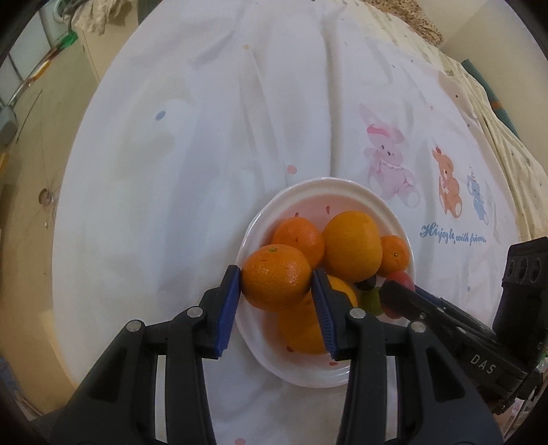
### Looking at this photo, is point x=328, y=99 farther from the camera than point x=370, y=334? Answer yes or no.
Yes

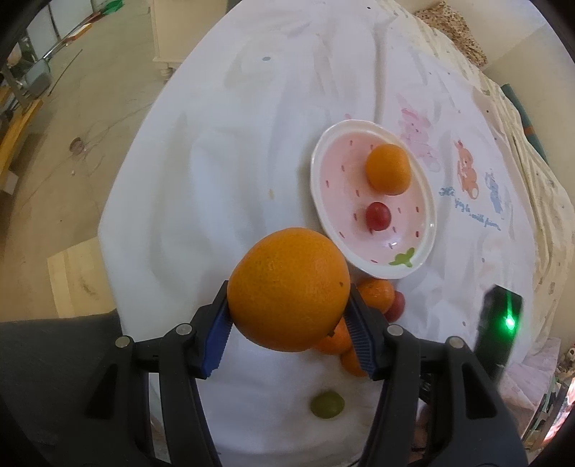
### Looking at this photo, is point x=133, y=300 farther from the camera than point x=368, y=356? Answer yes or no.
Yes

